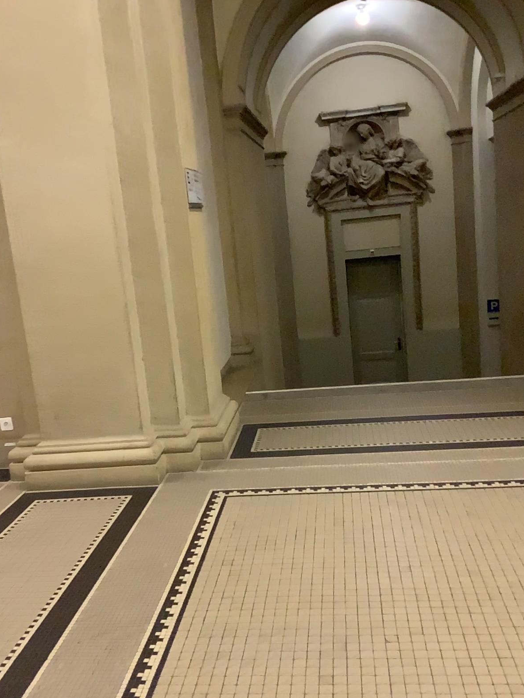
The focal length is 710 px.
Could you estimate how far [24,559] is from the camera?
3284 mm

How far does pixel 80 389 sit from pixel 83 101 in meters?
1.65

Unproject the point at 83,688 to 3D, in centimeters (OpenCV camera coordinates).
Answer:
(-59, 111, 232)

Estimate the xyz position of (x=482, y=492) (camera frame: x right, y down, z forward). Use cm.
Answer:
(111, 73, 361)

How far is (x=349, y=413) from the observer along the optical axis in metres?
4.99

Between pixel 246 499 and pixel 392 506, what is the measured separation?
78cm

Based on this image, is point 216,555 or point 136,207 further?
point 136,207

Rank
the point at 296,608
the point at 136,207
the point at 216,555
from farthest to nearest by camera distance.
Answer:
the point at 136,207 > the point at 216,555 > the point at 296,608

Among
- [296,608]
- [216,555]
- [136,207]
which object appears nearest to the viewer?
[296,608]

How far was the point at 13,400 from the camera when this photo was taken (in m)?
4.61

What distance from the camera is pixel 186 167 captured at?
4505mm

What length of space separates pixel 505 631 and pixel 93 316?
106 inches

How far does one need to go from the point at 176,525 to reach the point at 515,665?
1.75 m

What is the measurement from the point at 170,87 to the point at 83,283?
4.31 feet

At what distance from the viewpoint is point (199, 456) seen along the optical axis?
4.43 m

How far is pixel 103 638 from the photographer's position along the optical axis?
2.60 m

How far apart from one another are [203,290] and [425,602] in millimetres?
2655

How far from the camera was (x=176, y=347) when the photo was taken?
4.41 metres

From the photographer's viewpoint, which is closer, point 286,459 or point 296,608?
point 296,608

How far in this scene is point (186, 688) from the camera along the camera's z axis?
229 centimetres

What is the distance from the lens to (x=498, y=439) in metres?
4.29

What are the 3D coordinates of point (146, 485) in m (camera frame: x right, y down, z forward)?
(-0.67, 0.79, 4.08)
